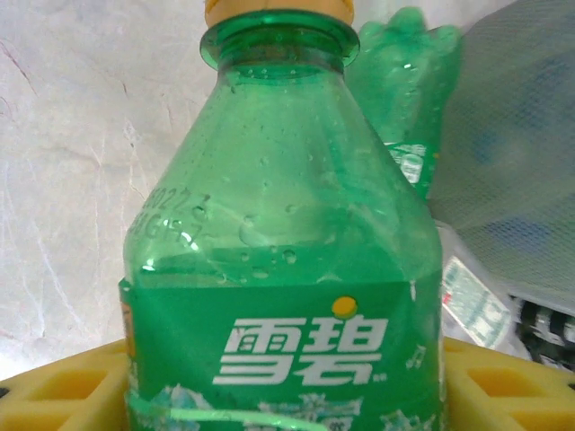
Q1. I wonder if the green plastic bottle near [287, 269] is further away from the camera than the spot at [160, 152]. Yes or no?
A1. No

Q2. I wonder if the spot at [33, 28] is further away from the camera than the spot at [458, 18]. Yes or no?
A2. No

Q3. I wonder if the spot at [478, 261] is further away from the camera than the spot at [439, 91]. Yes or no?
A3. Yes

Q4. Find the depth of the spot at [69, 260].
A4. 170 millimetres

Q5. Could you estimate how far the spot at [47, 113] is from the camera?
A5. 161 millimetres

